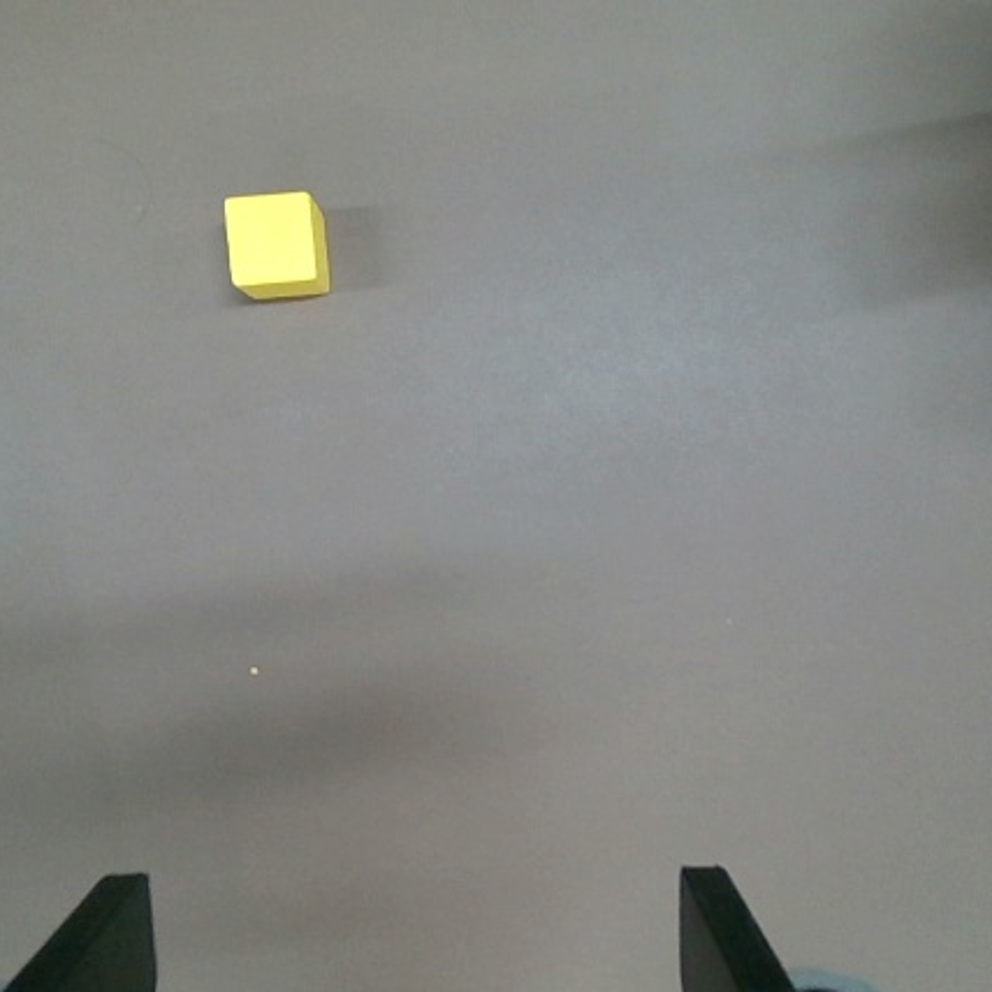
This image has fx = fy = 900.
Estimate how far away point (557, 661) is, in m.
0.589
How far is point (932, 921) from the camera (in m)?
0.606
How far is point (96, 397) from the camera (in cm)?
57.3
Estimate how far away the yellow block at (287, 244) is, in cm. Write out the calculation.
Real size ≈ 5.5 cm
Opposite edges: (227, 250), (324, 242)
Apparent size = √((324 − 227)² + (250 − 242)²) = 97 px
Distance from the camera = focal length × real size / apparent size = 900 × 5.5 / 97 = 51.0 cm
